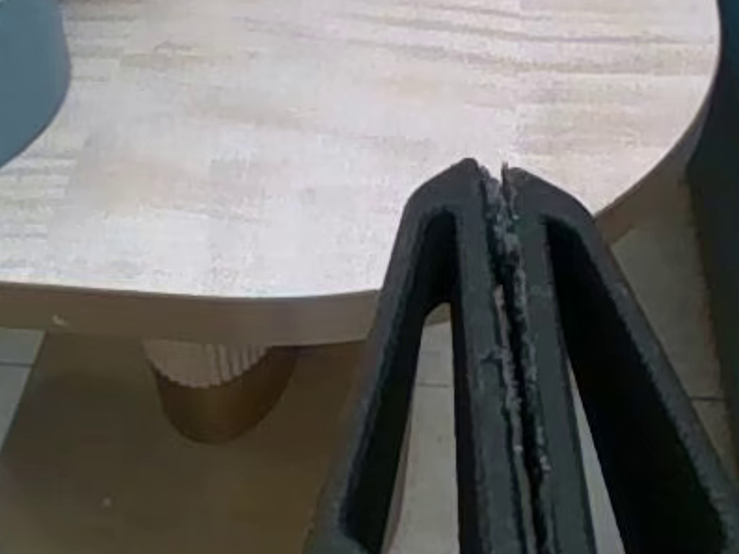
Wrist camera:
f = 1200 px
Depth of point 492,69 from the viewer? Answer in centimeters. 38.8 cm
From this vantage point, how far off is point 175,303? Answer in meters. 0.326 m
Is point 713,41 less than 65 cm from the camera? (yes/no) Yes
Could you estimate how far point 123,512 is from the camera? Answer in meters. 1.141 m
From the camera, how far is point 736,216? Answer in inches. 35.9 in
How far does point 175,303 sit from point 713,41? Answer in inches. 7.9 in
